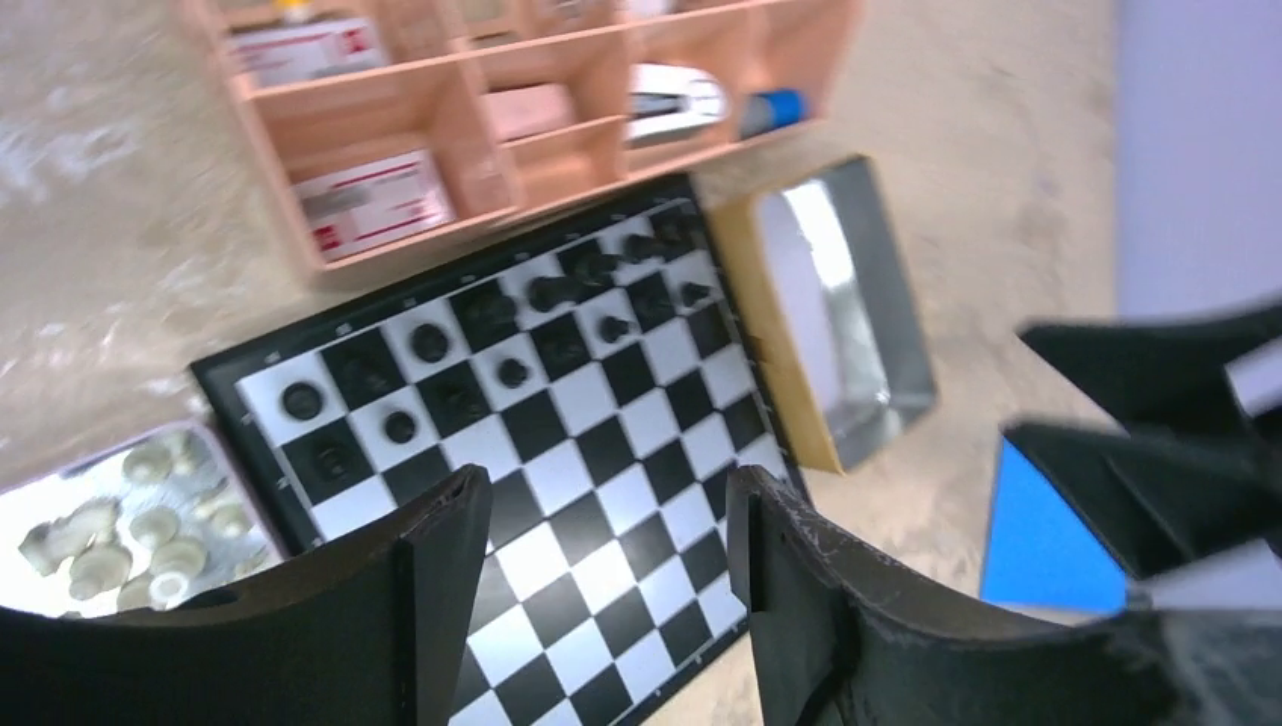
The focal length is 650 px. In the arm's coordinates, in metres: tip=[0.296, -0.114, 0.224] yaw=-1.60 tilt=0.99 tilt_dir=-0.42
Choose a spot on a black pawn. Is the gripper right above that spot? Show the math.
Black pawn: at (398, 424)
Going straight down, the gripper lands at: (431, 437)
Gap right in the picture: about -0.015 m
Gap up in the picture: about 0.007 m
Picture right, in the arm's axes = (cos(yaw), sin(yaw)) = (cos(-1.60), sin(-1.60)) = (-0.029, -1.000)
Picture up, in the arm's axes = (-sin(yaw), cos(yaw)) = (1.000, -0.029)
Move = gap right * picture right + gap up * picture up = -0.015 * (-0.029, -1.000) + 0.007 * (1.000, -0.029) = (0.007, 0.015) m
Target = tip + move = (0.296, -0.114) + (0.007, 0.015) = (0.303, -0.099) m
Length of the move = sqrt(0.007^2 + 0.015^2) = 0.017 m
Lined up (within 0.02 m)? 0.017 < 0.02, so yes
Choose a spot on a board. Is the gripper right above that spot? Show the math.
Board: at (549, 363)
Going straight down, the gripper lands at: (431, 437)
Gap right in the picture: about 0.060 m
Gap up in the picture: about 0.038 m
Picture right, in the arm's axes = (cos(yaw), sin(yaw)) = (cos(-1.60), sin(-1.60)) = (-0.029, -1.000)
Picture up, in the arm's axes = (-sin(yaw), cos(yaw)) = (1.000, -0.029)
Move = gap right * picture right + gap up * picture up = 0.060 * (-0.029, -1.000) + 0.038 * (1.000, -0.029) = (0.036, -0.061) m
Target = tip + move = (0.296, -0.114) + (0.036, -0.061) = (0.332, -0.175) m
Length of the move = sqrt(0.036^2 + (-0.061)^2) = 0.071 m
Lined up (within 0.02 m)? 0.071 >= 0.02, so no
